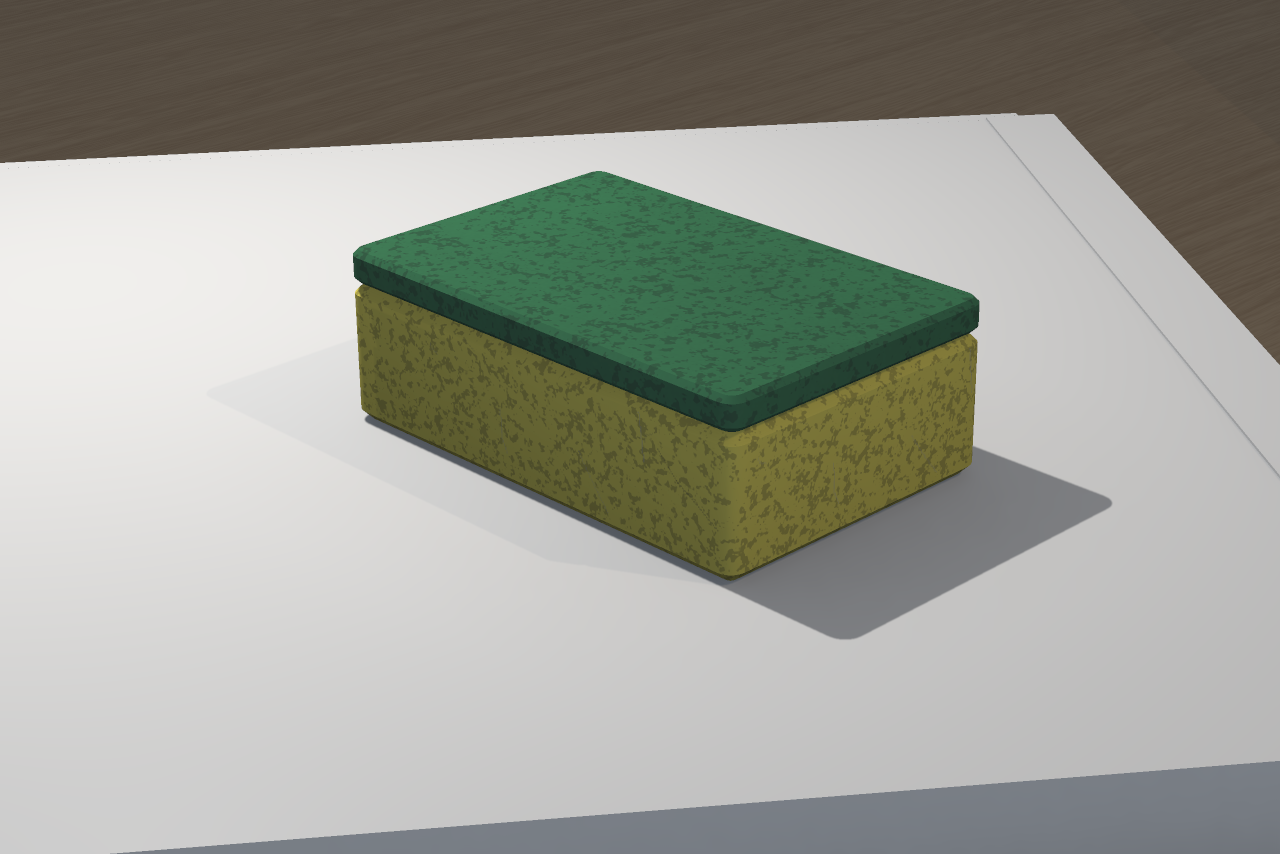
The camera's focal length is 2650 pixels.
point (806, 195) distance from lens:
57 cm.
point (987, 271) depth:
53 cm.
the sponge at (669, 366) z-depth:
41 cm.
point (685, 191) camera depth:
58 cm.
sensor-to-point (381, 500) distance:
44 cm.
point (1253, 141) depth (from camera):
197 cm.
